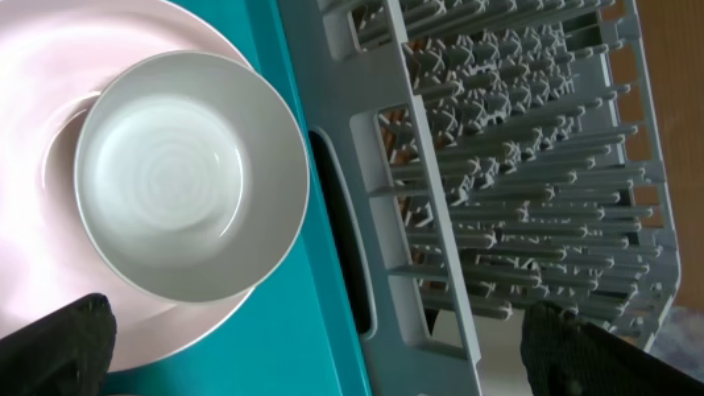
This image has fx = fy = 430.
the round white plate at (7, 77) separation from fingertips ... 186mm.
